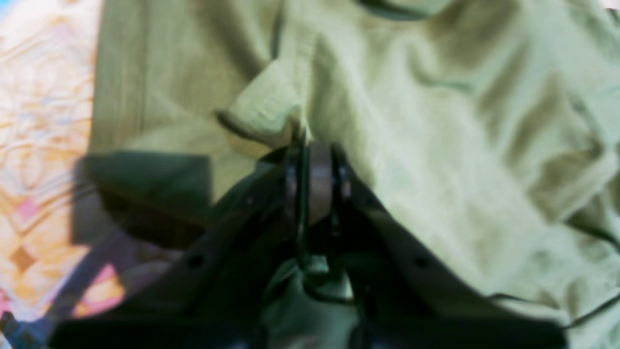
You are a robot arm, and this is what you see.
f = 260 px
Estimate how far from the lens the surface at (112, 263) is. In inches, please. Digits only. 4
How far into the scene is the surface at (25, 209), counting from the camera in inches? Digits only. 4
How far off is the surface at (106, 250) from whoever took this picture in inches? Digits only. 4
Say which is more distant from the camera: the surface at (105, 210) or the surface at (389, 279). surface at (105, 210)
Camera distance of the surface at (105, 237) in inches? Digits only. 4
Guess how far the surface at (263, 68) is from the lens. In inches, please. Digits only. 5
